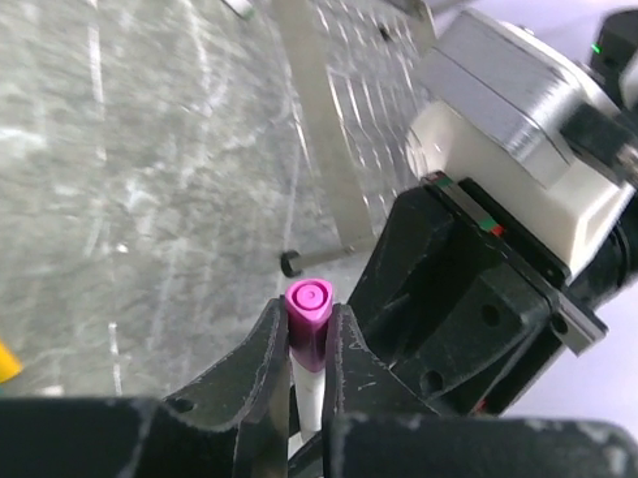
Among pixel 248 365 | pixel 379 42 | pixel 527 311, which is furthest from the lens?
pixel 379 42

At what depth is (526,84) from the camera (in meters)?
0.120

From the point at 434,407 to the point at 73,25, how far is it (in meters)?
0.287

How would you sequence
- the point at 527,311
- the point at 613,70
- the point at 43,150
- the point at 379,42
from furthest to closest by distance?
the point at 379,42, the point at 43,150, the point at 613,70, the point at 527,311

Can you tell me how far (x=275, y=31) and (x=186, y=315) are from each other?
29.8cm

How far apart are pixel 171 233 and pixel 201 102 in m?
0.110

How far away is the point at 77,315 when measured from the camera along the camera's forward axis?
263 mm

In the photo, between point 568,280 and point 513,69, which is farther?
point 568,280

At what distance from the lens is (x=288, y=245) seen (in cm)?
42.9

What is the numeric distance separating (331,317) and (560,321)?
0.259 ft

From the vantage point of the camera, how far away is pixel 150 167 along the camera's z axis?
0.326 m

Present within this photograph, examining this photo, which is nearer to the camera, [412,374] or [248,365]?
[248,365]

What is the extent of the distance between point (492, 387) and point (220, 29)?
355mm

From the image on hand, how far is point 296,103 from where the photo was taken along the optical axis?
491 millimetres

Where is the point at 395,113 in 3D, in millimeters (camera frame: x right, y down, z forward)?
(106, -172, 707)

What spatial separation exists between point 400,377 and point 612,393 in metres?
0.657

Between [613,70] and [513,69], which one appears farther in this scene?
[613,70]

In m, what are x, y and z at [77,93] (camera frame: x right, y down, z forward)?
(-0.136, -0.082, 0.293)

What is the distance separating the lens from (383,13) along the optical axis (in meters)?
0.727

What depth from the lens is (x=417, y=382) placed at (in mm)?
174

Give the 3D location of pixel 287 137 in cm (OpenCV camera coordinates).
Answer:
(-2.8, -9.1, 46.4)

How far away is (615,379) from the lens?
68.7 cm

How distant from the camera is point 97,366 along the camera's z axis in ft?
0.871
